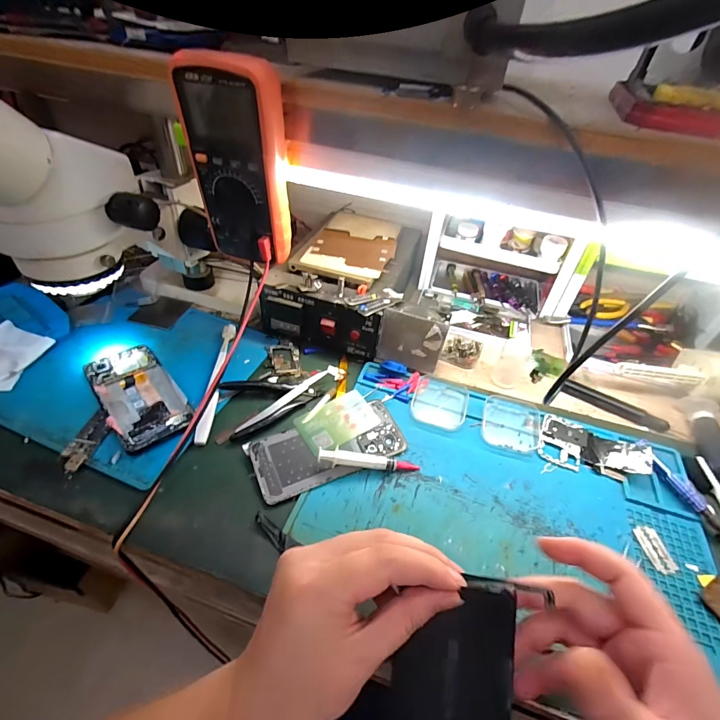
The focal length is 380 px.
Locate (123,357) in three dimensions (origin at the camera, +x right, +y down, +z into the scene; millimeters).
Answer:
(-290, -3, 467)

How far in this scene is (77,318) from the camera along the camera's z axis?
1.668 feet

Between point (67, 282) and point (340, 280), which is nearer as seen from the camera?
point (67, 282)

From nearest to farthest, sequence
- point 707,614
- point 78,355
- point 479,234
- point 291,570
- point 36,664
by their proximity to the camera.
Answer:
point 291,570, point 707,614, point 78,355, point 479,234, point 36,664

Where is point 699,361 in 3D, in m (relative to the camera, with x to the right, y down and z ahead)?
(0.429, 0.002, 0.481)

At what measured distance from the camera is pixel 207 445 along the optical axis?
0.398 metres

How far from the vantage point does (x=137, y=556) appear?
33.2 centimetres

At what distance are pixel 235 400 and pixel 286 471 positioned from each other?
4.70 inches

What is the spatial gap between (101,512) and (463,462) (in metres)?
0.348

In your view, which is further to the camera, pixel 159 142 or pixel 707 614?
pixel 159 142

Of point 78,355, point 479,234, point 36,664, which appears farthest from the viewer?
point 36,664

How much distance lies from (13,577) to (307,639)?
972 mm

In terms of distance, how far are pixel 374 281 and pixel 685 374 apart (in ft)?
1.329

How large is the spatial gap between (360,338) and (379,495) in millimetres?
198

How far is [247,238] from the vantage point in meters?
0.400

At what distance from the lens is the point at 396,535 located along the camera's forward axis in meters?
0.219

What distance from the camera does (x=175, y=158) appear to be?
452mm

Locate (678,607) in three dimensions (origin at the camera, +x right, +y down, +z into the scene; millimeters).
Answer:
(268, 209, 321)

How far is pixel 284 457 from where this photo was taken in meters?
0.388

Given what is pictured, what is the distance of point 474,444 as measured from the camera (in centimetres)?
42.3

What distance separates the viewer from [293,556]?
0.202 m

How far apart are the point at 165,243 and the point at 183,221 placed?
0.033m

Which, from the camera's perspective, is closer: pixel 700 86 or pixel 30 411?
pixel 700 86
